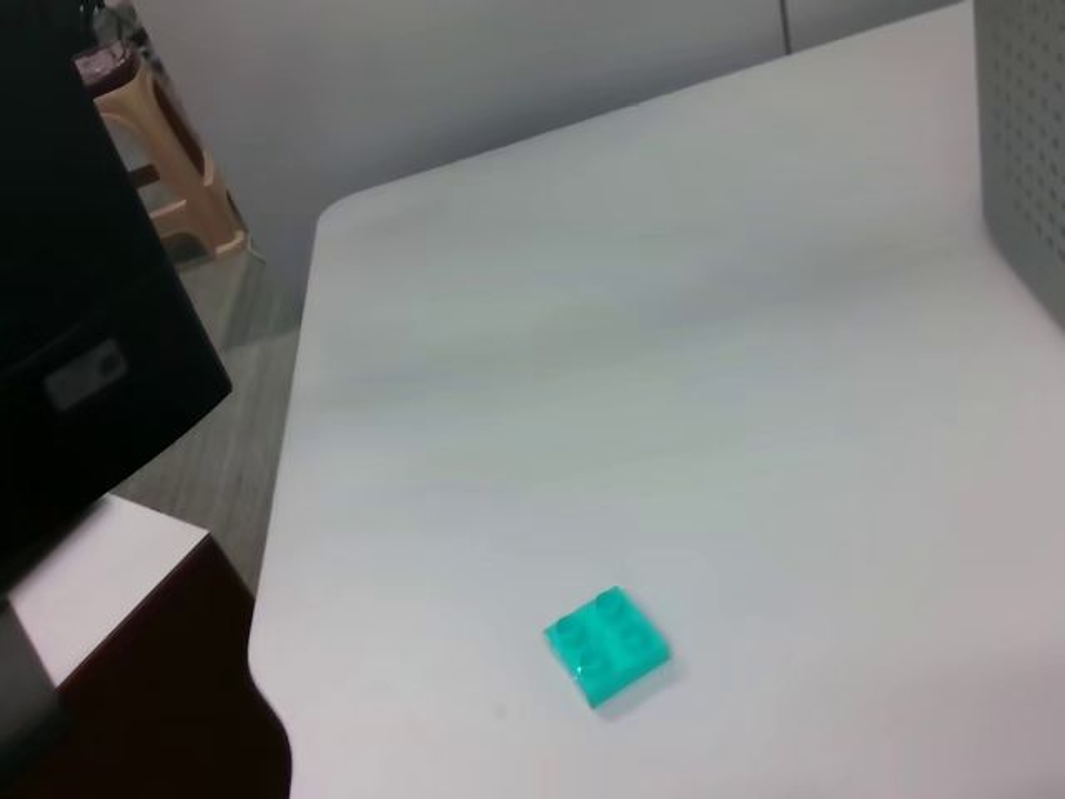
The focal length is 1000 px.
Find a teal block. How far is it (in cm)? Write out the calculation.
Location: (608, 648)
Edge pixels: (569, 670), (647, 618)
Size in the image = √((647 − 569)² + (670 − 618)²) = 94 px
Actual size ≈ 3.1 cm
Distance = focal length × actual size / size in the image = 1000 × 3.1 / 94 = 33.0 cm
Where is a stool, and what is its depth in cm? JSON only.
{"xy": [157, 143], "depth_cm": 230.7}
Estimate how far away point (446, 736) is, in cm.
33.3
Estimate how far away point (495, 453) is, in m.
0.434
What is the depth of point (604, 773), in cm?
30.6
